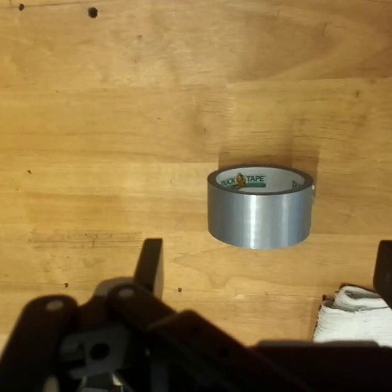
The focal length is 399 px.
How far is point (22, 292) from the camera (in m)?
0.507
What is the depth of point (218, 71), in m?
0.370
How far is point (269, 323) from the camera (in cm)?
46.5
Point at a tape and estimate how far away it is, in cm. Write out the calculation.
Position in the image: (259, 221)
Opposite edges: (207, 207), (311, 207)
Apparent span = 311 − 207 = 104 px
Physical span ≈ 8.9 cm
Depth = focal length × physical span / apparent span = 399 × 8.9 / 104 = 34.1 cm
